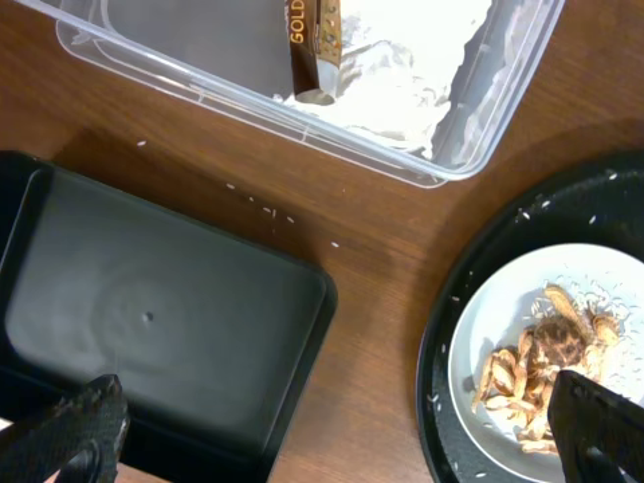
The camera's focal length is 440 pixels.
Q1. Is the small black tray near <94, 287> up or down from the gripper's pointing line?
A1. It's down in the gripper's frame.

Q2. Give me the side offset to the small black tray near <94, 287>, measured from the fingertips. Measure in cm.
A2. Something like 19.9cm left.

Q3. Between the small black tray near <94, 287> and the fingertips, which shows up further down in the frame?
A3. In the frame, the fingertips appear further down.

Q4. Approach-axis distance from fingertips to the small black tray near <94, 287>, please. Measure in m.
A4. It's 0.225m.

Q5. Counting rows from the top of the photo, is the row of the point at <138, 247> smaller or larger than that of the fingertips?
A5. The row number is smaller for the point at <138, 247>.

